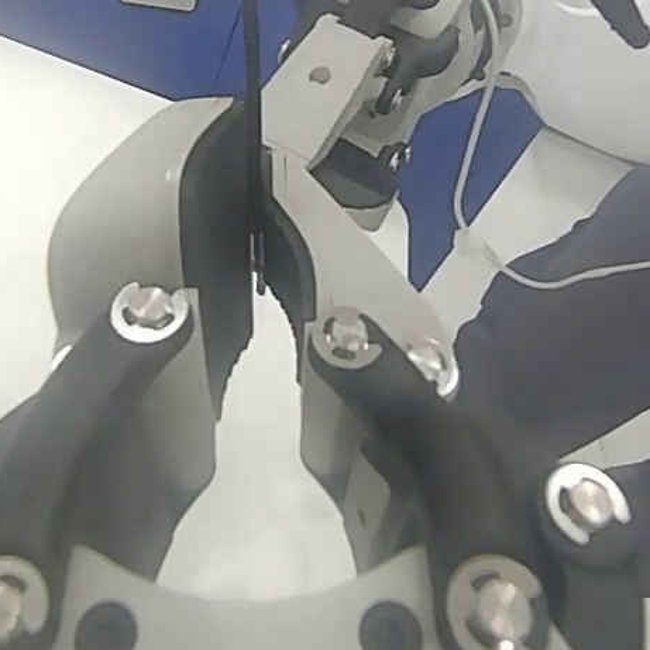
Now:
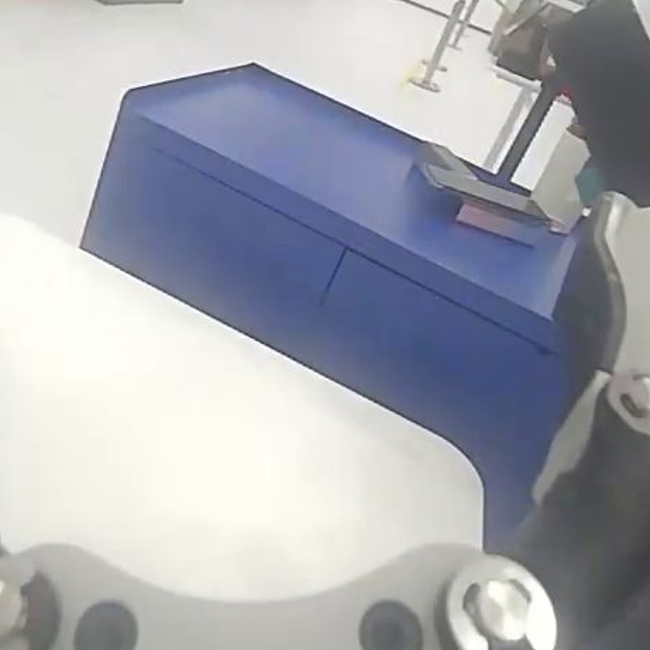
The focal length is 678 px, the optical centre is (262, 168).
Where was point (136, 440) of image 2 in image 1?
[11, 221]
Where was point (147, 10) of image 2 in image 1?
out of view
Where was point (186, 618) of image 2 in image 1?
on the gripper
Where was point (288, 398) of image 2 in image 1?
hidden
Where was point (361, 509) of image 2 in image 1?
hidden
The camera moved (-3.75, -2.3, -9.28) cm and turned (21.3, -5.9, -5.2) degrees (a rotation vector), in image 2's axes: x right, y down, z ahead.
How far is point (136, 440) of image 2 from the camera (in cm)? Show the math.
In image 1: (11, 221)
Lens distortion: small
Corrected for the turn = (11, 221) rotated by (-21.3, 5.9, 5.2) degrees = (52, 466)
Disparity in x = 52 - 136 = -84 px
Pixels from centre = 52 - 262 = -210 px
Depth = (focal length * move right - pixels from centre * move ahead) / disparity = (678 * (-3.75) - (-210) * (-9.28)) / (-84) = (-2542.5 - 1948.8) / (-84) = -4491.3 / (-84) = 53.5 cm
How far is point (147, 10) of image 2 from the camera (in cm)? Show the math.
In image 1: out of view, so can't triangulate
Estimated depth: about 494.8 cm
